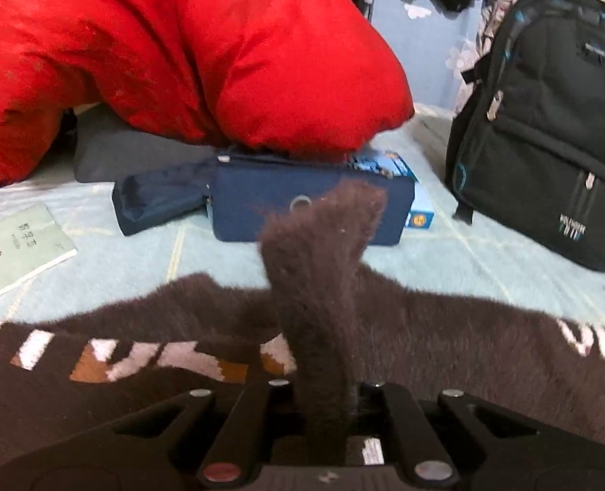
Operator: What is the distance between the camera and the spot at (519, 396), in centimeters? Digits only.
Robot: 19.5
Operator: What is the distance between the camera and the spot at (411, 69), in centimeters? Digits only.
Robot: 144.0
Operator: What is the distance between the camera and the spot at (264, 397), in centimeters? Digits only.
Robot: 8.9
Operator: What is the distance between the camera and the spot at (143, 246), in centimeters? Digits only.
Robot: 32.8
